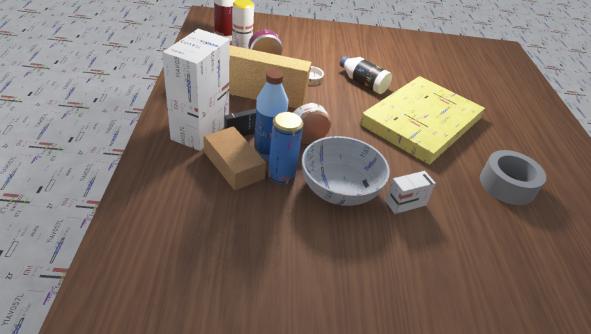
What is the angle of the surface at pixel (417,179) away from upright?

roughly 90 deg

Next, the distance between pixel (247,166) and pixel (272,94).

roughly 0.137m

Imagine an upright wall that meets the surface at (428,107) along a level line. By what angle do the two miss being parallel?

roughly 90 deg

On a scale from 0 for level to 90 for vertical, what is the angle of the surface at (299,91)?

roughly 90 deg

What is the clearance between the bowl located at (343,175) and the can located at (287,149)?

roughly 0.007m

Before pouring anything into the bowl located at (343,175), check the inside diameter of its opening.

roughly 0.153m

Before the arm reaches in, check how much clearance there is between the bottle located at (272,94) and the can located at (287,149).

roughly 0.020m

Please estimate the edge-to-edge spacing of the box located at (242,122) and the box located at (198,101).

roughly 0.016m

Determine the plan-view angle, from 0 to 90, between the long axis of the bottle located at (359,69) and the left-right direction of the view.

roughly 44 deg

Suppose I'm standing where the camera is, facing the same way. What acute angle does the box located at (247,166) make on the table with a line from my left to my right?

roughly 55 deg

